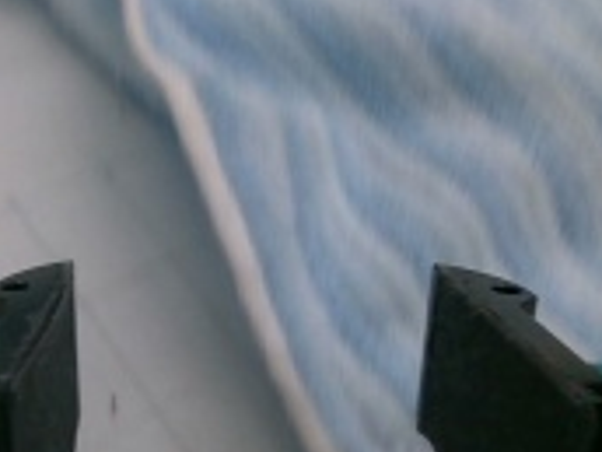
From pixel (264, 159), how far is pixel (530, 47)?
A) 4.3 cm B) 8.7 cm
B)
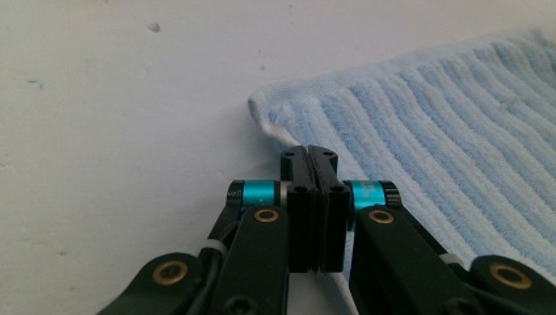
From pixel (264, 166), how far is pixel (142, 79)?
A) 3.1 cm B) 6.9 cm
B)
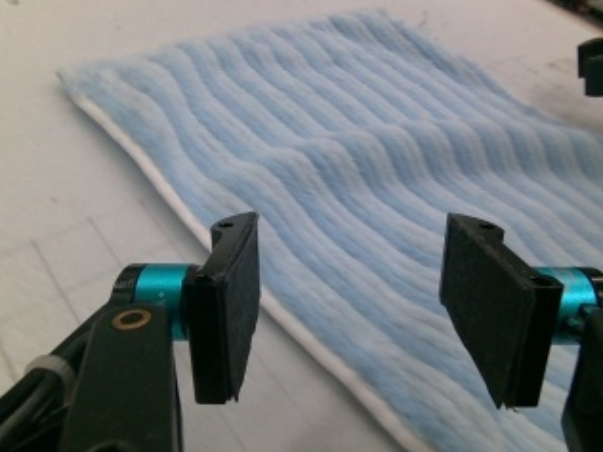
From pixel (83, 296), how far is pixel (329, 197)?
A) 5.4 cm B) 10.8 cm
B)
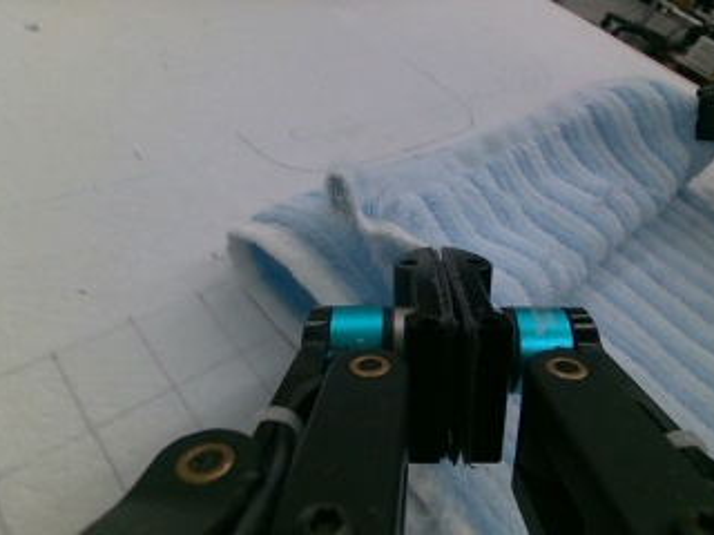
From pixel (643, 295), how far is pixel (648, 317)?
1.3 cm
